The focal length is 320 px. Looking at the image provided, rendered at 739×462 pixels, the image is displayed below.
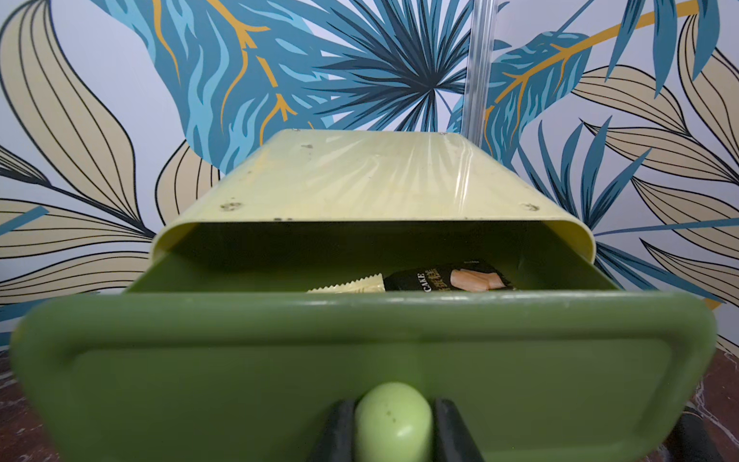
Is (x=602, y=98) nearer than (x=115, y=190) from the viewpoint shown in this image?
No

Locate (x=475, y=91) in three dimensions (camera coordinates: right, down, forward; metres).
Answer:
(0.223, -0.274, 0.661)

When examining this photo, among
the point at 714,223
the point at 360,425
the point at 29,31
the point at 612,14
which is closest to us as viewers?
the point at 360,425

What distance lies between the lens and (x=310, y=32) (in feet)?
1.571

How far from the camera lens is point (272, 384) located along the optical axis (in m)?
0.094

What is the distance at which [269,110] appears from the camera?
0.482 m

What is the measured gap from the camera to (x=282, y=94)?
1.589 ft

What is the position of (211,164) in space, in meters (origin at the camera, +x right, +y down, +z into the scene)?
(-0.217, -0.087, 0.463)

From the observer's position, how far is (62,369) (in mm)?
90

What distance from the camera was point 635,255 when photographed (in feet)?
1.594

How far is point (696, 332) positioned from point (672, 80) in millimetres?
501

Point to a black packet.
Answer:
[451,280]

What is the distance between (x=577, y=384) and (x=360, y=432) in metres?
0.065

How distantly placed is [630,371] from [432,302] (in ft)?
0.212

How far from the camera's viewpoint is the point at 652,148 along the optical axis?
44.0cm

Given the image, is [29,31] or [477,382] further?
[29,31]

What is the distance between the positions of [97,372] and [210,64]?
1.410ft

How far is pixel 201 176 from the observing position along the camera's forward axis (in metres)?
0.461
